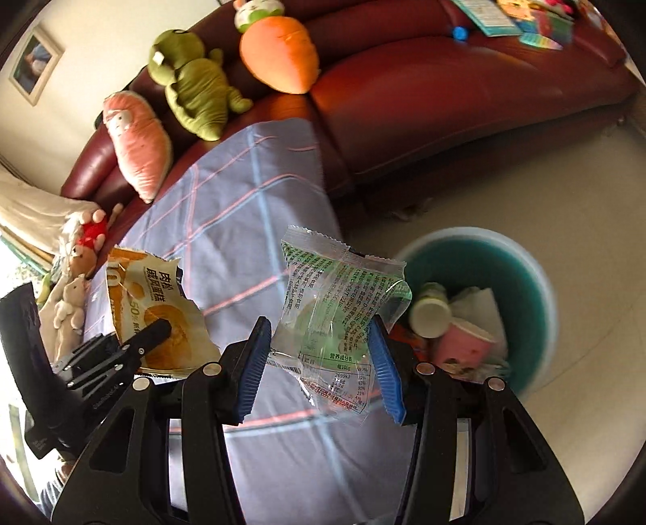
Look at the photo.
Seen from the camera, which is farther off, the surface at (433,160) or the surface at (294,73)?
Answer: the surface at (294,73)
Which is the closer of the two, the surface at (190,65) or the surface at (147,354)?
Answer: the surface at (147,354)
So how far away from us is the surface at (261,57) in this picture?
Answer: around 59.4 cm
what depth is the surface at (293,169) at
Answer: around 37.5 cm
